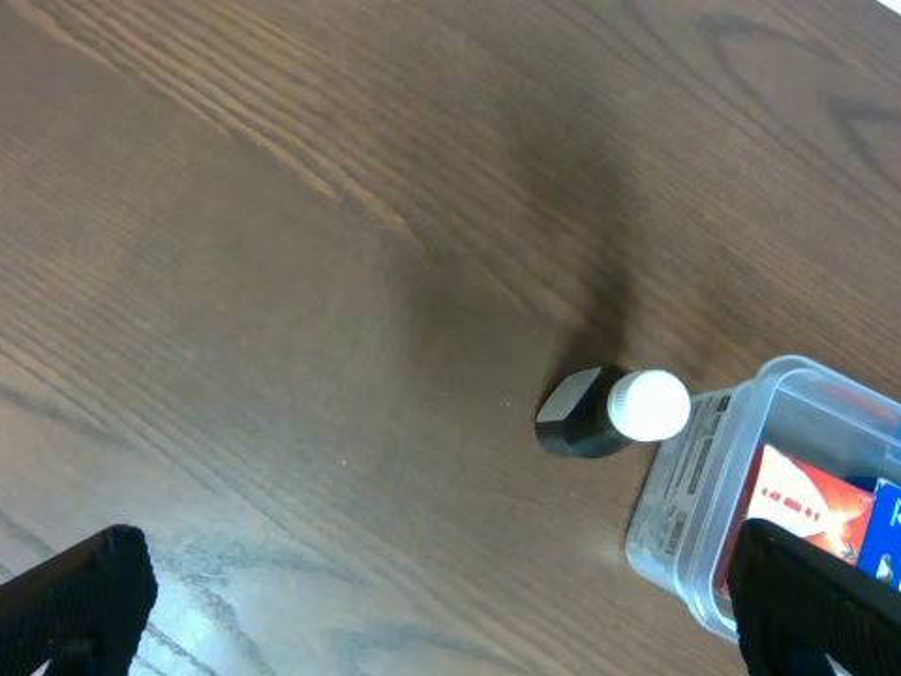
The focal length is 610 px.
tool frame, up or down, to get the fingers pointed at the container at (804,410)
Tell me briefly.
It's down.

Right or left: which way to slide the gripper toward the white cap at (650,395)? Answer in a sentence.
Horizontally, the white cap at (650,395) is offset from the gripper to the right.

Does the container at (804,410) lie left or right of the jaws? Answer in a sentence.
The lateral correction needed for the container at (804,410) is to the right.

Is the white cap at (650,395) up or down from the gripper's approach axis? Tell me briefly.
You'd move down.

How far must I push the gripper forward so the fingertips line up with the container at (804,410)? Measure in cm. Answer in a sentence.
The forward distance from the fingertips along the tool axis to the container at (804,410) is 20.0 centimetres.

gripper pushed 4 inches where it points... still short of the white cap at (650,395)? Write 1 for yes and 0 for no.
1

